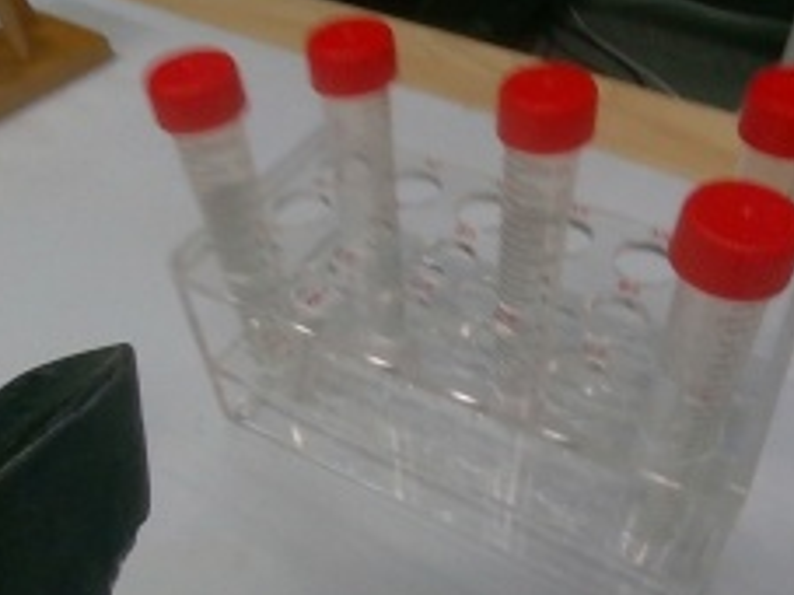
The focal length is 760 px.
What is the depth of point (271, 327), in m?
0.199
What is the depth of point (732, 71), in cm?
160.6
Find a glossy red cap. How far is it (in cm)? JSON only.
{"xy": [351, 43], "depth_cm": 17.1}
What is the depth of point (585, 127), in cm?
15.5
